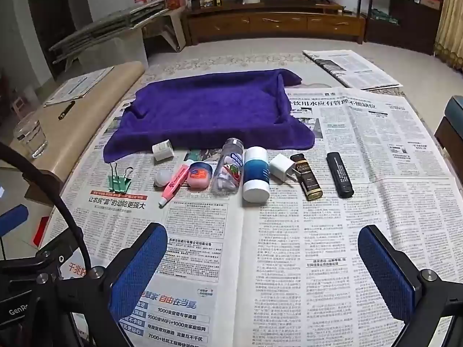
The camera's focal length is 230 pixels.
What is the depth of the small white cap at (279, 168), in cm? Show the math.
Actual size ≈ 3.2 cm
Edge pixels: (274, 175), (287, 157)
Apparent size = √((287 − 274)² + (175 − 157)²) = 22 px
Depth = focal length × actual size / apparent size = 230 × 3.2 / 22 = 33.5 cm
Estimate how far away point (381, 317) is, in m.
0.187
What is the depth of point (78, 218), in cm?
28.4
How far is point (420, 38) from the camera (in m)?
1.860
